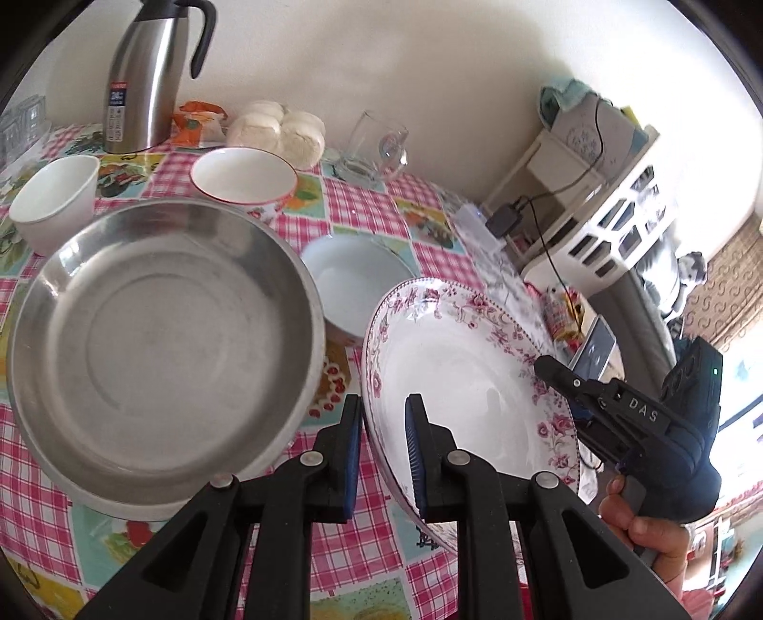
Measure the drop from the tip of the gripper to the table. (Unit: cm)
approximately 9.9 centimeters
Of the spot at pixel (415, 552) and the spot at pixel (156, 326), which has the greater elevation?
the spot at pixel (156, 326)
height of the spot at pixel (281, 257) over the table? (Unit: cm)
approximately 5.7 centimeters
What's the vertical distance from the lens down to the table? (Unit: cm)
approximately 21.2 centimeters
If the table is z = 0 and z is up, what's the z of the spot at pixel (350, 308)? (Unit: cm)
approximately 2.3 centimeters
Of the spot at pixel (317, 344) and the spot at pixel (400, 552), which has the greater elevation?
the spot at pixel (317, 344)
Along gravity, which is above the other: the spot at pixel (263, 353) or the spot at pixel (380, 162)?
the spot at pixel (380, 162)
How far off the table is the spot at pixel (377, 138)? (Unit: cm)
approximately 8.6 centimeters
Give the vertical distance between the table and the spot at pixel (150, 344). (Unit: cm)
approximately 2.6 centimeters
